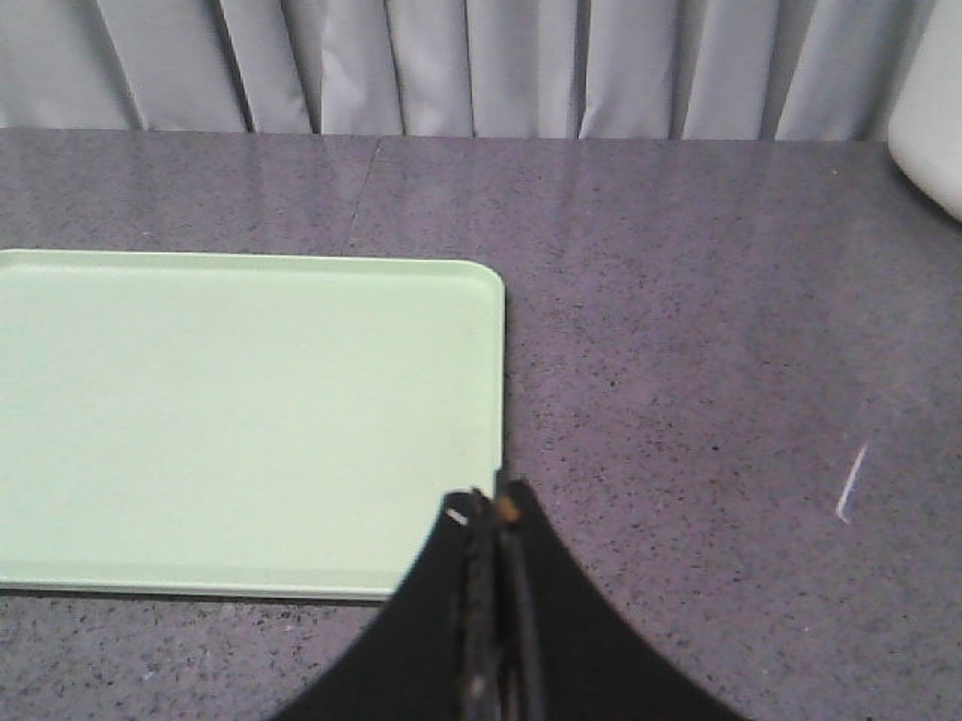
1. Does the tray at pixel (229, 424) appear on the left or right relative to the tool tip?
Confirmed: left.
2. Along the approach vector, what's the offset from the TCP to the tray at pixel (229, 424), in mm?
263 mm ahead.
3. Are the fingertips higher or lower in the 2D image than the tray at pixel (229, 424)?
In the 2D image, the fingertips appear lower than the tray at pixel (229, 424).
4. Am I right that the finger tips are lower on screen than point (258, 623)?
No.
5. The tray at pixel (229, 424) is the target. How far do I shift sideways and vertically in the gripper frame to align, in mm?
It's 139 mm left and 112 mm down.
